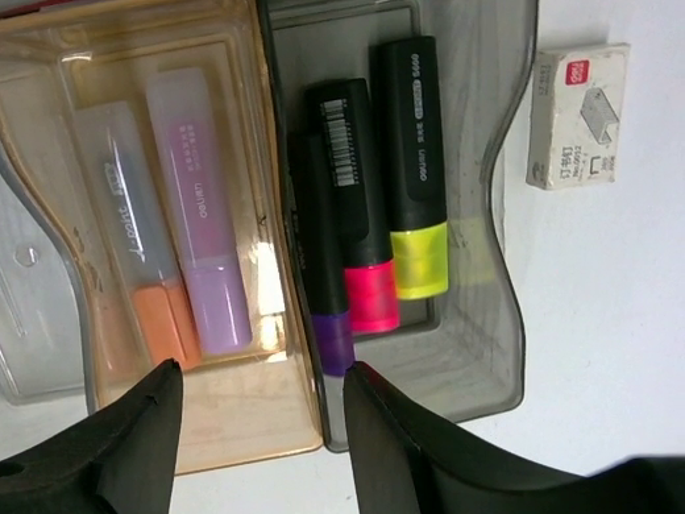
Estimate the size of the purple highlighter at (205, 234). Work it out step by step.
Real span ≈ 11.6 cm
Endpoints: (172, 71), (229, 352)
Apparent span = √((229 - 172)² + (352 - 71)²) = 287 px
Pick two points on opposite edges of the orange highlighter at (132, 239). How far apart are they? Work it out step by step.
Real span ≈ 2.3 cm
Endpoints: (113, 245), (166, 229)
Apparent span = √((166 - 113)² + (245 - 229)²) = 55 px
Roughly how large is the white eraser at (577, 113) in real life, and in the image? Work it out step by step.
Real span ≈ 5.3 cm
Endpoints: (573, 185), (581, 48)
Apparent span = √((581 - 573)² + (185 - 48)²) = 137 px
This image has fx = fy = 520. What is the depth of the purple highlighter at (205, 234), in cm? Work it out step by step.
Distance = focal length · real span / apparent span = 520 · 11.6 / 287 = 21.0 cm
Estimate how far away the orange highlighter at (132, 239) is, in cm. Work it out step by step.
Distance = focal length · real span / apparent span = 520 · 2.3 / 55 = 21.7 cm
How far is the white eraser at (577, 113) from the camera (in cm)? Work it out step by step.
Distance = focal length · real span / apparent span = 520 · 5.3 / 137 = 20.1 cm
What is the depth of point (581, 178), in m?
0.216
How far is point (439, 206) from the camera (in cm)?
21.5
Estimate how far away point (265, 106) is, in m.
0.148
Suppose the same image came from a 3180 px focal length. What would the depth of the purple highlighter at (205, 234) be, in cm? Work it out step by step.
Distance = focal length · real span / apparent span = 3180 · 11.6 / 287 = 128.5 cm
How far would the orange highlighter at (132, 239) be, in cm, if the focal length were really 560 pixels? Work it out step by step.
Distance = focal length · real span / apparent span = 560 · 2.3 / 55 = 23.4 cm
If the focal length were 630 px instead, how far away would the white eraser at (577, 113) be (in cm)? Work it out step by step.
Distance = focal length · real span / apparent span = 630 · 5.3 / 137 = 24.4 cm
